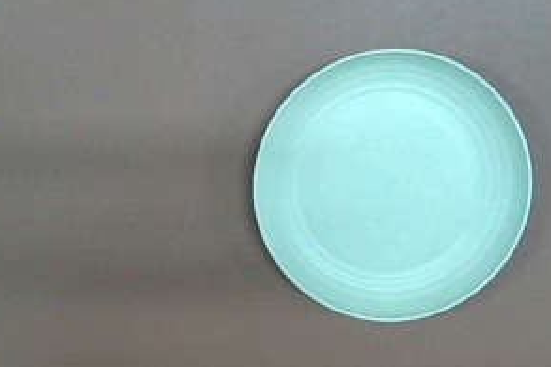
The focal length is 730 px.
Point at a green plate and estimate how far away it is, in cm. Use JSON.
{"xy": [393, 174], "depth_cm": 60.3}
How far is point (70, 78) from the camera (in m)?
0.610
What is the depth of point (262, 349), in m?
0.656
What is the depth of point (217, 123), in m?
0.610
